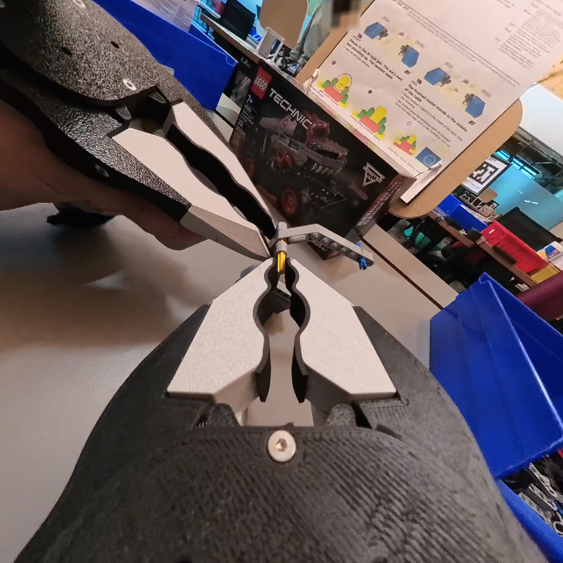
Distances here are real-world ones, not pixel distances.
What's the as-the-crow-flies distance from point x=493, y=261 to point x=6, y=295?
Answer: 196.3 cm.
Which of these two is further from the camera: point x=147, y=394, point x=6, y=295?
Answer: Point x=6, y=295.
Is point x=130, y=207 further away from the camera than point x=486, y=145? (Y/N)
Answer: N.
